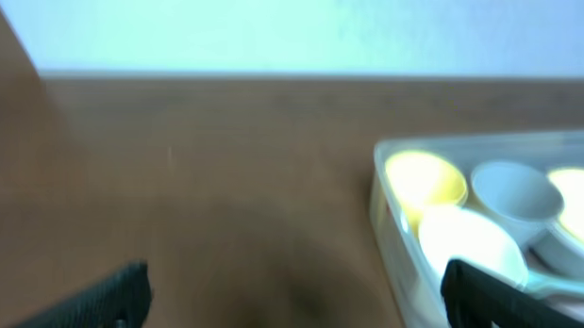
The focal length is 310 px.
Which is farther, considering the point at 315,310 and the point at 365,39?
the point at 365,39

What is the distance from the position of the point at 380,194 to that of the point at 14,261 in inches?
15.19

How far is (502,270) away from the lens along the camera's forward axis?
0.223 m

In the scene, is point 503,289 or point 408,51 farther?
point 408,51

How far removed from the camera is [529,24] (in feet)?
1.828

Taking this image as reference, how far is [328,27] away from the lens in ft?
1.860

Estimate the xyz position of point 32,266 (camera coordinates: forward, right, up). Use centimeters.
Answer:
(31.4, -27.1, -10.7)

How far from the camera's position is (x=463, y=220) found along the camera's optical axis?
0.255 m

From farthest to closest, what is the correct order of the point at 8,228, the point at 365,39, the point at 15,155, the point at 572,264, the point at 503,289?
the point at 365,39 > the point at 15,155 > the point at 8,228 > the point at 572,264 > the point at 503,289

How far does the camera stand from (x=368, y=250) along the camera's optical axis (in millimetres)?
334

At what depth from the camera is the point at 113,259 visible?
32.1 cm

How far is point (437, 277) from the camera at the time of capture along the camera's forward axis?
0.215 m

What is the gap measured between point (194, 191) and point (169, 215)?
0.044 metres

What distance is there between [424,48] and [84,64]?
683 millimetres

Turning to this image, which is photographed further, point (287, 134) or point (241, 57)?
point (241, 57)

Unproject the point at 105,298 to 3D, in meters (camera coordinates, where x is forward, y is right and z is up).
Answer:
(0.072, -0.045, -0.032)

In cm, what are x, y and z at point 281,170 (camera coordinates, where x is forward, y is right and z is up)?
(42.5, -1.4, -0.8)

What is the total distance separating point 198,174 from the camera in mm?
417

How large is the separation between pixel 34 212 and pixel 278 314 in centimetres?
32.3

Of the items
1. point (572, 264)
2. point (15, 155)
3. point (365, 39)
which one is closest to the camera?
point (572, 264)

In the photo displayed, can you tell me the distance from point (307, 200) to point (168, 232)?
168 mm

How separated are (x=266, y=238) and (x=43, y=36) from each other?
2.018 ft

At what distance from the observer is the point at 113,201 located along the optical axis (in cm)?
38.1
